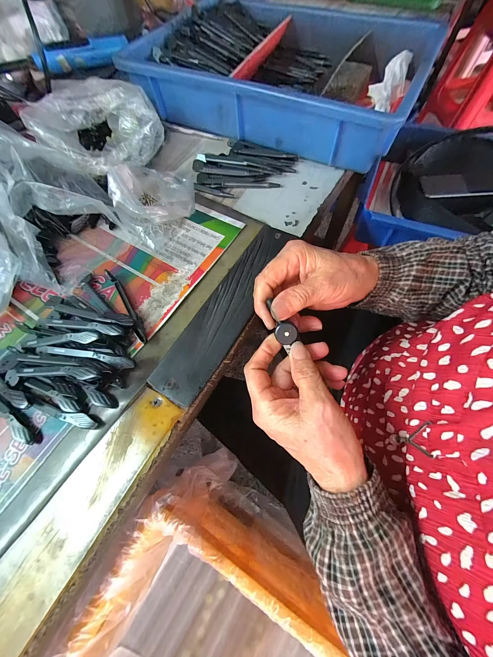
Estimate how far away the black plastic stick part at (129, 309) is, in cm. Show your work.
Endpoints: (110, 272), (144, 344)
True size ~ 8.6 cm
Size in pixels = sqrt((144 - 110)**2 + (344 - 272)**2) = 80 px
Focal length ~ 250 px
Distance = focal length * true size / size in pixels = 250 * 8.6 / 80 = 26.9 cm
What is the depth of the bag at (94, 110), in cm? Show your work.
Endpoints: (25, 126), (163, 126)
True size ~ 19.2 cm
Size in pixels = 163 - 25 = 138 px
Distance = focal length * true size / size in pixels = 250 * 19.2 / 138 = 34.8 cm
